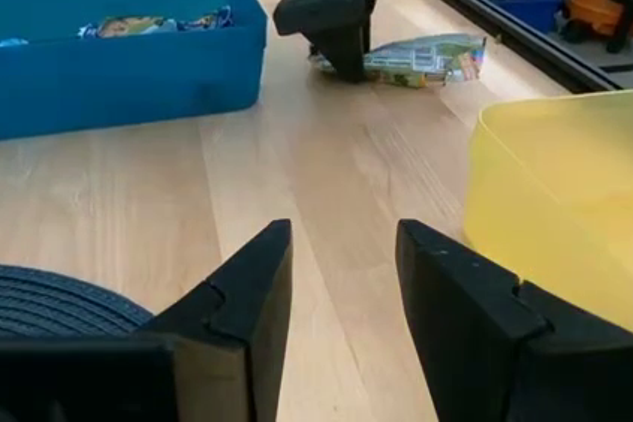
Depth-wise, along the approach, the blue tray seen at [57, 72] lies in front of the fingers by 20.1 cm.
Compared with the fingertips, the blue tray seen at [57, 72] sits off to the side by 16.0 cm left.
